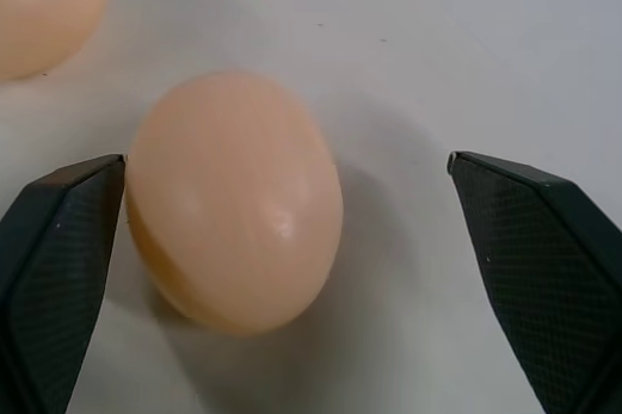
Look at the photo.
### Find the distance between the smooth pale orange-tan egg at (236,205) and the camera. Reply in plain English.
The smooth pale orange-tan egg at (236,205) sits 3.0 inches from the camera.

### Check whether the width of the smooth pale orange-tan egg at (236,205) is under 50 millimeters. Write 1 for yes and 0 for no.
1

